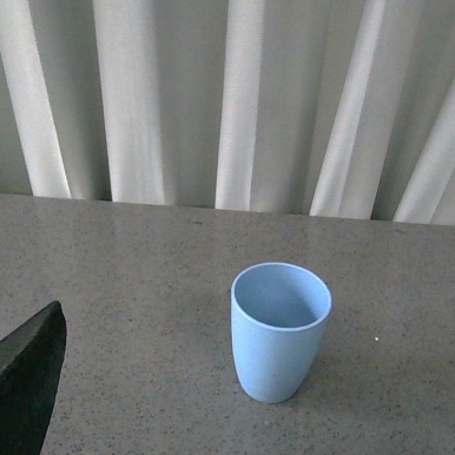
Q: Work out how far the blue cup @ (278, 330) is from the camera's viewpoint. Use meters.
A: 0.335 m
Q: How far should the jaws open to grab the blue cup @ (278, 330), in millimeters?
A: 71 mm
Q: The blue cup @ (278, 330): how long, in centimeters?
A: 11.7 cm
